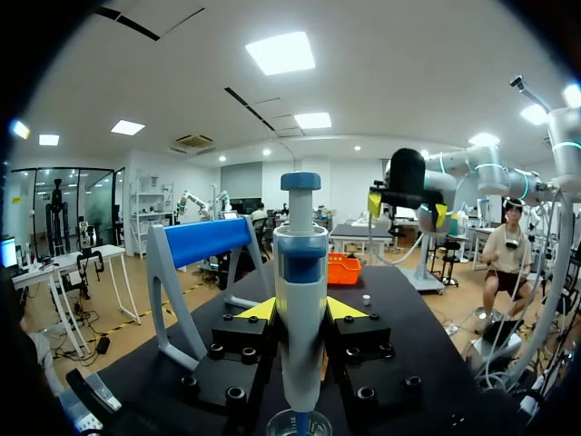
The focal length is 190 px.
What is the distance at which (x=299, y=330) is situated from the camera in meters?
0.09

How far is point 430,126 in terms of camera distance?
8.655ft

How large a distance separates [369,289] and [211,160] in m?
5.75

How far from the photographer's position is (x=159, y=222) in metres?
3.86

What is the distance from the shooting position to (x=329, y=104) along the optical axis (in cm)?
248.3

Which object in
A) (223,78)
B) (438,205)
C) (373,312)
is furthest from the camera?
(223,78)

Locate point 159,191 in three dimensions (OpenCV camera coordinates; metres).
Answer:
(-3.508, -0.911, 3.808)

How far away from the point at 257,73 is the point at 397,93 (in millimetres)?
1824

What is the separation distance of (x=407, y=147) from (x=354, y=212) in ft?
7.68

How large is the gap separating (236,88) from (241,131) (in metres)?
1.58

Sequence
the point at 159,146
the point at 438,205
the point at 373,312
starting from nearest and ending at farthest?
the point at 438,205, the point at 373,312, the point at 159,146

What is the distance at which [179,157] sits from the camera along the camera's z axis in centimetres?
431.9

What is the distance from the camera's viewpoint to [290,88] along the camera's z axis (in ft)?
6.73

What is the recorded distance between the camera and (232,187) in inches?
239.18

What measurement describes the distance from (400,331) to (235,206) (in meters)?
6.29

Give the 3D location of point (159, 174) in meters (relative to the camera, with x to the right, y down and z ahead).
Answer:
(-3.551, -1.335, 3.779)

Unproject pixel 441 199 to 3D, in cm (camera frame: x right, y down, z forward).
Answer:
(24.1, -4.8, 26.1)

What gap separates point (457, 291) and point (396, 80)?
113.74 inches

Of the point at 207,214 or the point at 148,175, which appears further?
the point at 148,175

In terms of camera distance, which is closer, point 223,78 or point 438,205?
point 438,205

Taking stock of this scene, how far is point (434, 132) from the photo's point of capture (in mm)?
2832

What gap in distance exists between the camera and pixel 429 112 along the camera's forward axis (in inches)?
84.47
